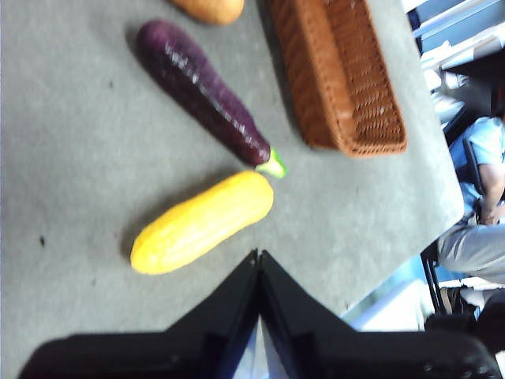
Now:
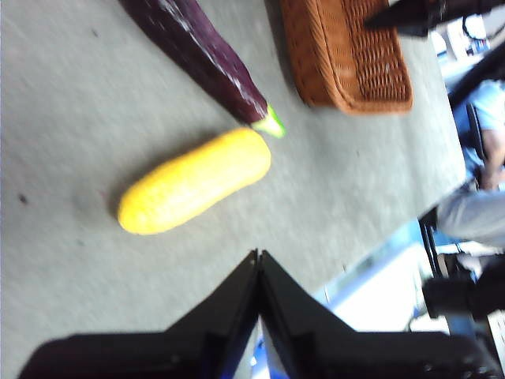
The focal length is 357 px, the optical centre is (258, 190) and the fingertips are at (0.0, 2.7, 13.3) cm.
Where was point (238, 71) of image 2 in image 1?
[243, 117]
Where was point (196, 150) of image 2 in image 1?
[204, 192]
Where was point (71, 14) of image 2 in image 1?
[90, 69]
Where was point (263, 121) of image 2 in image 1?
[266, 163]
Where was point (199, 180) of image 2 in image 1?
[206, 221]
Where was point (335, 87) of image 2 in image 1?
[337, 130]
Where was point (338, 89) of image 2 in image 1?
[339, 132]
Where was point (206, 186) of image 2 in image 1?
[212, 227]
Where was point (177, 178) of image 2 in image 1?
[185, 220]
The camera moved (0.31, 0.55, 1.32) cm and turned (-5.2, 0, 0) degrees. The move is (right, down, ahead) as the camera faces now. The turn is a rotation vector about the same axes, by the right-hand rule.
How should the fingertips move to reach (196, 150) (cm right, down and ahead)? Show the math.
Match in image 1: (204, 192)
Lens distortion: small, but the parallax is too slight for a reliable depth
Depth by eye ≈ 25.9 cm
Right of the camera = (x - centre x) × depth / focal length = (196 - 258) × 25.9 / 357 = -4.5 cm
Down from the camera = (y - centre y) × depth / focal length = (150 - 190) × 25.9 / 357 = -2.9 cm
From the fingertips = (right, down, depth) - fingertips = (-4.5, -2.9, 25.9) - (0.0, 2.7, 13.3) = (-4.5, -5.6, 12.6) cm
Between the fingers? no
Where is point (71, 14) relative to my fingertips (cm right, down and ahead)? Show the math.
Match in image 1: (90, 69)
Lens distortion: small
Corrected for the turn = (90, 69) rotated by (5.2, 0, 0) degrees = (84, 32)
Shift in y = 32 - 14 = 18 px
Pixels from centre = 32 - 190 = -158 px
Depth = (focal length × move down - pixels from centre × move ahead) / shift = (357 × 0.55 - (-158) × 1.32) / 18 = (196.35 - (-208.56)) / 18 = 404.91 / 18 = 22.5 cm
Right of the camera = (x - centre x) × depth / focal length = (71 - 258) × 22.5 / 357 = -11.8 cm
Down from the camera = (y - centre y) × depth / focal length = (14 - 190) × 22.5 / 357 = -11.1 cm
From the fingertips = (right, down, depth) - fingertips = (-11.8, -11.1, 22.5) - (0.0, 2.7, 13.3) = (-11.8, -13.8, 9.2) cm
Between the fingers? no
